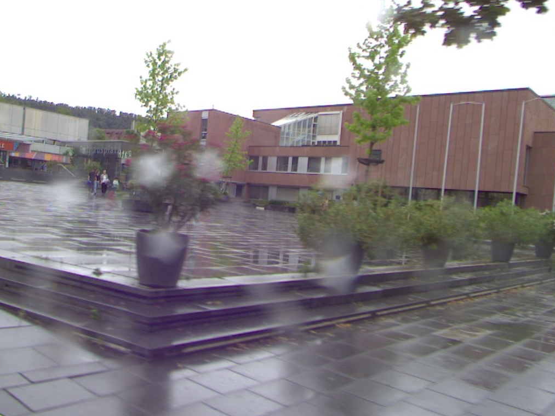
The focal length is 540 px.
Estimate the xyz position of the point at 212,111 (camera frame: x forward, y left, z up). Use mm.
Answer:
(58286, 7130, 10080)

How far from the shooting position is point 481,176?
132ft

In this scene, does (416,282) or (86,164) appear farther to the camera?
(86,164)

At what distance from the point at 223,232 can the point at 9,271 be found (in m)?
9.55

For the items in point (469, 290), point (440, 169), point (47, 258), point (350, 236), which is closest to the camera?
point (47, 258)

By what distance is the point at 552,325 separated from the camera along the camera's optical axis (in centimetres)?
921

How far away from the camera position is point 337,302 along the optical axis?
25.4ft

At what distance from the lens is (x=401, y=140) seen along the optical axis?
43422mm

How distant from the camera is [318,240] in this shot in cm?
946

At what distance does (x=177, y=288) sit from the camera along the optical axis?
5.84 m

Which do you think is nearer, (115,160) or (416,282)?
(416,282)

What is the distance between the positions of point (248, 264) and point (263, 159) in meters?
57.7

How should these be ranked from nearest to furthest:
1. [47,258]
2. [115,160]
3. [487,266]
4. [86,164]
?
[47,258] < [487,266] < [86,164] < [115,160]

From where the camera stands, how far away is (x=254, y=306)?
21.7 feet

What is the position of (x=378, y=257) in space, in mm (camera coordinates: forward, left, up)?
(8786, -1520, -745)

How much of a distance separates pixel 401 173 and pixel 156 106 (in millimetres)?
25769

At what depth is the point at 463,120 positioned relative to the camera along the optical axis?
41.0 m

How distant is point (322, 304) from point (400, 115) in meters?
9.74

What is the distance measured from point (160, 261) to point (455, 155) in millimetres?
38278

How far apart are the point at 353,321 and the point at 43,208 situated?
1322 cm

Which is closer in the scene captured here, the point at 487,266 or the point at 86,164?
the point at 487,266

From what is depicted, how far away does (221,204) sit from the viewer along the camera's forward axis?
6.02 meters

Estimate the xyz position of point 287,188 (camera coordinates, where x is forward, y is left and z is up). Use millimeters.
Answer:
(60947, -908, 2068)
